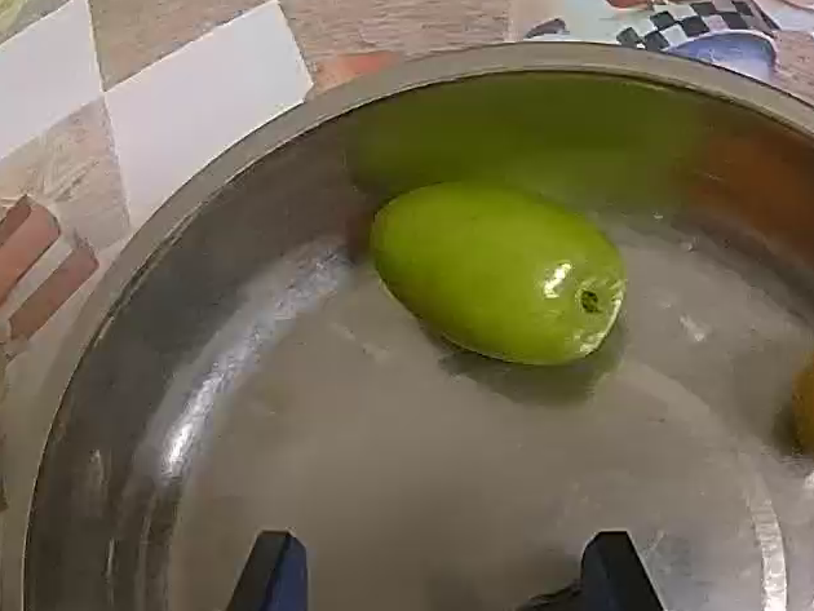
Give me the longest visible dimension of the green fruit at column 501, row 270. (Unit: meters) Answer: 0.057 m.
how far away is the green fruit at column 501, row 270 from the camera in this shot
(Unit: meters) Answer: 0.158 m.
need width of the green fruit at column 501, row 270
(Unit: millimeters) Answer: 35 mm.
